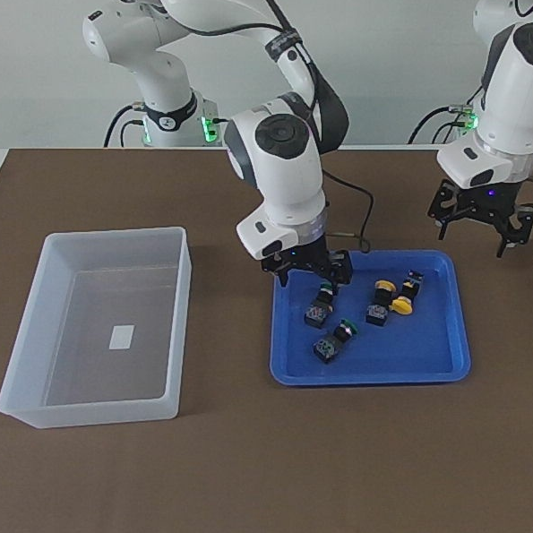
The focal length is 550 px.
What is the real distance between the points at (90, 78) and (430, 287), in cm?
140.8
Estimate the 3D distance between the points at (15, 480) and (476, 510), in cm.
68.2
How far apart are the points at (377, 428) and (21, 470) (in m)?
0.541
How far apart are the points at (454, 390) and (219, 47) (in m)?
1.332
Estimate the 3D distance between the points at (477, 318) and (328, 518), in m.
0.426
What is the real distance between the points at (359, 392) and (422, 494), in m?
0.181
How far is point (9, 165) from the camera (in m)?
1.189
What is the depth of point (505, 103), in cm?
63.7
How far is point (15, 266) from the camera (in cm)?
103.8
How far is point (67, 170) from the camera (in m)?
1.184
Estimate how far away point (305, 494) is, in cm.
81.6
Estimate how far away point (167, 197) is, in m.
1.148
